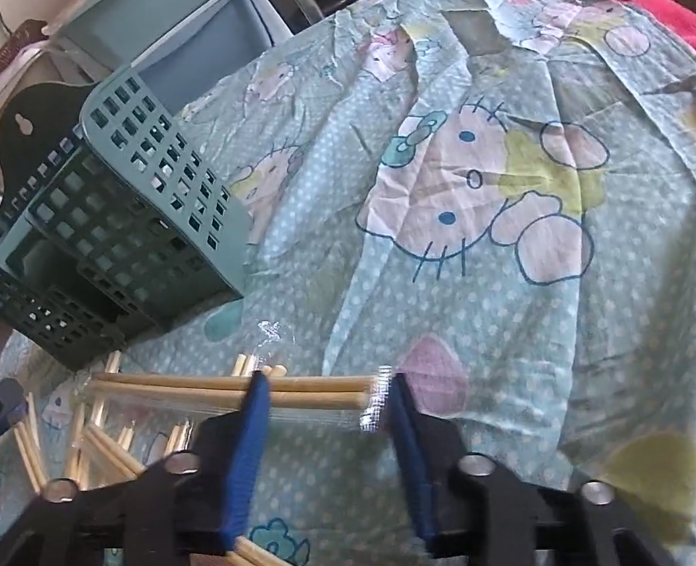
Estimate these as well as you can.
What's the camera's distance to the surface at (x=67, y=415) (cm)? 22.3 cm
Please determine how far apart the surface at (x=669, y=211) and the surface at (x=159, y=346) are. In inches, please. 9.7 in
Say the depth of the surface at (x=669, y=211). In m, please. 0.113 m
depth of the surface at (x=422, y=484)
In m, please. 0.075 m
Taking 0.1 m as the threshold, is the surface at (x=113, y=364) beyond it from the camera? yes
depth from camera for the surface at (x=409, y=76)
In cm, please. 26.0 cm
